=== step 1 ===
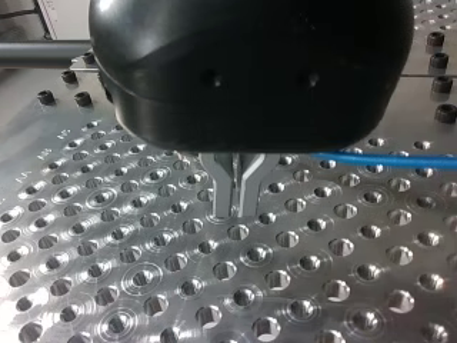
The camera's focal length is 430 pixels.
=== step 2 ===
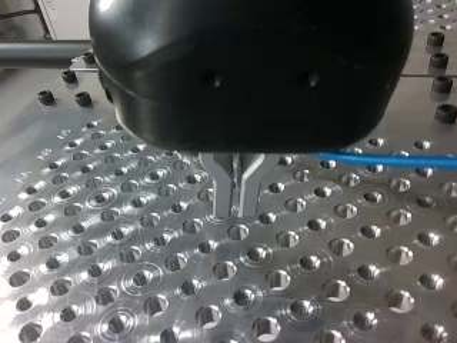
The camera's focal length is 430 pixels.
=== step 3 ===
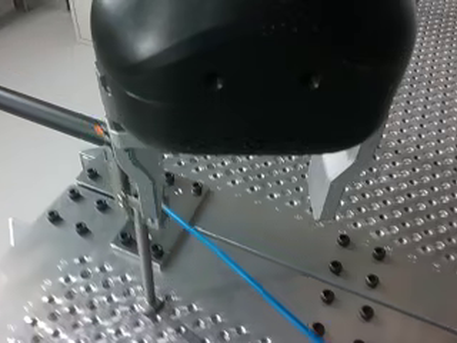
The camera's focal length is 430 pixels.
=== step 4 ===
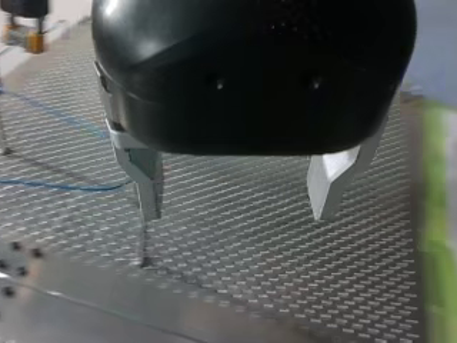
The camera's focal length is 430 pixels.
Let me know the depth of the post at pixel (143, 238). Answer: ~528 mm
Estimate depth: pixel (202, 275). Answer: ~553 mm
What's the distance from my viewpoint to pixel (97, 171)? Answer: ~668 mm
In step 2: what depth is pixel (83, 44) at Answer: ~440 mm
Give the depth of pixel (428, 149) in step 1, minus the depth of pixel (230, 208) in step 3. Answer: -201 mm
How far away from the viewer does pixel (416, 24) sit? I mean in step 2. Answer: ~315 mm
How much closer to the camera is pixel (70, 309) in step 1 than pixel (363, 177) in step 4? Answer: 597 mm
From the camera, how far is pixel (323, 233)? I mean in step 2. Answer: ~173 mm
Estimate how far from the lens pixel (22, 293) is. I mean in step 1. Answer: ~165 mm
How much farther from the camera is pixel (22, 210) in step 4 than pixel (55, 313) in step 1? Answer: 429 mm
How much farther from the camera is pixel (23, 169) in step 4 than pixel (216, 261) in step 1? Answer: 478 mm
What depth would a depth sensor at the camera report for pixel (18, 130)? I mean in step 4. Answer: ~710 mm
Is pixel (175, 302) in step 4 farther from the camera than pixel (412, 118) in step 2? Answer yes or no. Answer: Yes
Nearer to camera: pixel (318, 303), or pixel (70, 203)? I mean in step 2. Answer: Pixel (318, 303)
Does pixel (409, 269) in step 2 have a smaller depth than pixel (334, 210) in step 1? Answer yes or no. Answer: Yes
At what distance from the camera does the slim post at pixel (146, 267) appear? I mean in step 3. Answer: ~291 mm
